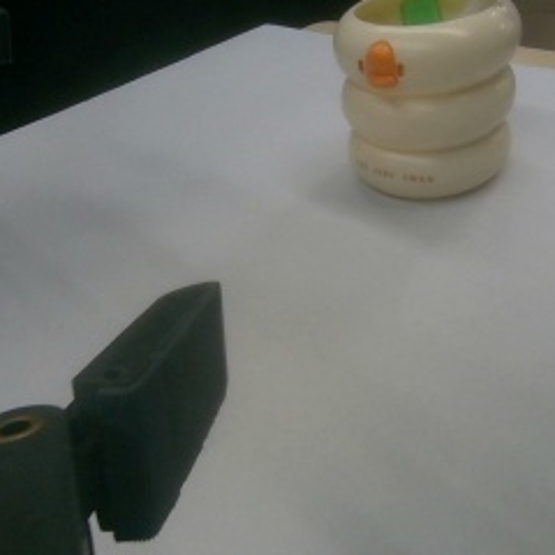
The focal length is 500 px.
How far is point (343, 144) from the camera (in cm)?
37.4
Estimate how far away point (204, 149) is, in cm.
39.3
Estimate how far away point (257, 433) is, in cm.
20.2
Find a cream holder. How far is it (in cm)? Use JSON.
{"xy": [431, 86], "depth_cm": 25.5}
